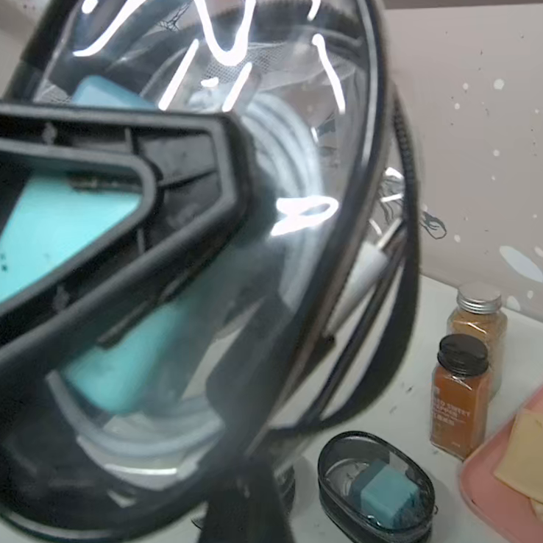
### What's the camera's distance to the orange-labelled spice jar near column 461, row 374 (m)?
0.450 m

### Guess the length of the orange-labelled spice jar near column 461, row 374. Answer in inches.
4.4 in

